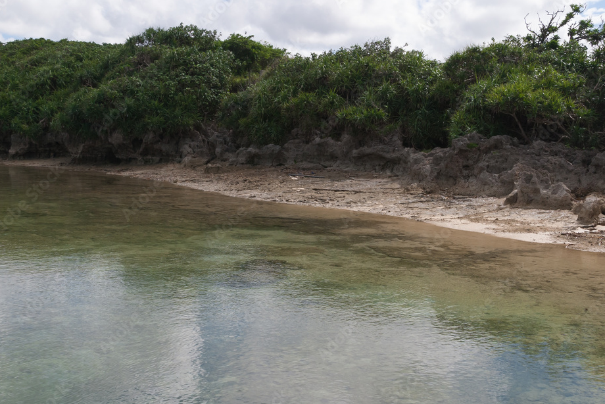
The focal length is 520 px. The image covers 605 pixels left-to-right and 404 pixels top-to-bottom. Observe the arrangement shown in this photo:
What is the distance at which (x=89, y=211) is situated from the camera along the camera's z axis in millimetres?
9944

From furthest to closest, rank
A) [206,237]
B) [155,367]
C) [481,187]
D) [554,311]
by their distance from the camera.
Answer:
[481,187]
[206,237]
[554,311]
[155,367]

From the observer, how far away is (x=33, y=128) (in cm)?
2144

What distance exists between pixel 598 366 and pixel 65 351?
3.85 metres

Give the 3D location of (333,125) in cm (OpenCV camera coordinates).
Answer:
(89, -218, 1477)

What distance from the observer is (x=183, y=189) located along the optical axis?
13822 millimetres

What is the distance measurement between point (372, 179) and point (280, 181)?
2.39m

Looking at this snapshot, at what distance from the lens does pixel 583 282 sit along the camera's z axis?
5408 mm

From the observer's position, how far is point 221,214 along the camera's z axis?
32.0 ft

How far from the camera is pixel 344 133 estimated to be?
14473 mm

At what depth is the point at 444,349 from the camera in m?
3.93

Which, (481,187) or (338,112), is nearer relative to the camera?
(481,187)

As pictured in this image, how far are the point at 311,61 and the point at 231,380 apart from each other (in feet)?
48.4

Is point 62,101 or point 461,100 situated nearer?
point 461,100

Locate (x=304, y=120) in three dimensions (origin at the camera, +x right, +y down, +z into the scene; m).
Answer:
(0.07, -2.41, 15.37)

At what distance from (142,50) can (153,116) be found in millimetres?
5551

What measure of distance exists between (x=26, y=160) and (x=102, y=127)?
18.0 feet

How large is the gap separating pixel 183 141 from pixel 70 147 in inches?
229

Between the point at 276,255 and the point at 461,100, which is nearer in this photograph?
the point at 276,255

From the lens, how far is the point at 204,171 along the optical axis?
629 inches

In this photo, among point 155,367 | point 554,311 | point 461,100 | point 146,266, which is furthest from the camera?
point 461,100

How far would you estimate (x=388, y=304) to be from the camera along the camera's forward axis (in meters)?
4.85

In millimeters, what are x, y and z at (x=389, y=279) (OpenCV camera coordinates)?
(938, 839, 5557)
